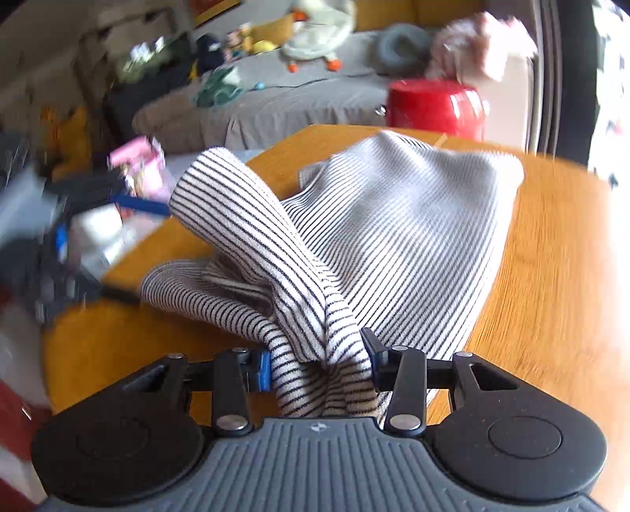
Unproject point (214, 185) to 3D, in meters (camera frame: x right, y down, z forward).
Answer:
(-0.048, -0.037, 0.124)

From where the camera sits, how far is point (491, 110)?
702 mm

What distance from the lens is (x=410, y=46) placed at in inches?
43.68

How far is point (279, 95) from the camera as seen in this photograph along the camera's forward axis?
1.37 meters

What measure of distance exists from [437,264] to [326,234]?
0.09 metres

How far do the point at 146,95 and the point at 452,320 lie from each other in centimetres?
288.6

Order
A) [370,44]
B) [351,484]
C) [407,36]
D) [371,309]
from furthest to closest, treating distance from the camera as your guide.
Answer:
1. [370,44]
2. [407,36]
3. [371,309]
4. [351,484]

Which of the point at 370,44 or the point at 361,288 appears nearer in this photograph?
the point at 361,288

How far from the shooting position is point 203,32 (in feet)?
6.32

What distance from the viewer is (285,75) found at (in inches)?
65.71

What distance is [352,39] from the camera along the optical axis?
1.30 metres

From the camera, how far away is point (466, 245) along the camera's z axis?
18.7 cm

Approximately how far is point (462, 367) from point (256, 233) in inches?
3.81

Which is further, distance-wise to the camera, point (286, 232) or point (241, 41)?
point (241, 41)

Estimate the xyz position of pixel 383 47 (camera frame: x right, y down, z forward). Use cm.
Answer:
(32.8, -112.9, 117.2)

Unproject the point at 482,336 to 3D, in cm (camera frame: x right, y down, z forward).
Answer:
(10.7, 4.5, 16.8)

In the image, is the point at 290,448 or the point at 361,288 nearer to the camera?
the point at 290,448

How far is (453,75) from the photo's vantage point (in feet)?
2.43

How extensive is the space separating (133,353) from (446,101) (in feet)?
2.36

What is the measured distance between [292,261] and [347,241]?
0.09 m

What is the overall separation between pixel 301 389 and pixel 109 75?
3.19 m

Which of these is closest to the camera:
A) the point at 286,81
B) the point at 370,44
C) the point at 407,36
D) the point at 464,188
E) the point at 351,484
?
the point at 351,484

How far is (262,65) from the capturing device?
1718 millimetres
